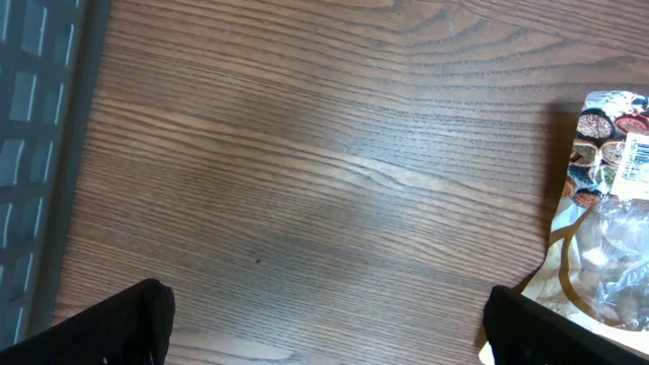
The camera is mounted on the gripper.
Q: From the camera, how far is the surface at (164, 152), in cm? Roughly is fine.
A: approximately 25 centimeters
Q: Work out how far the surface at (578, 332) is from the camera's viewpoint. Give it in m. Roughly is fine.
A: approximately 0.07 meters
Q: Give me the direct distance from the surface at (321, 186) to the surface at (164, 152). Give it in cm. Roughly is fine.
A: approximately 12 centimeters
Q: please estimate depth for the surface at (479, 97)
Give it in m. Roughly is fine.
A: approximately 0.25 meters
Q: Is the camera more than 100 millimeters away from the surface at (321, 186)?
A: yes
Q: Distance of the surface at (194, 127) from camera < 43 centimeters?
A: yes
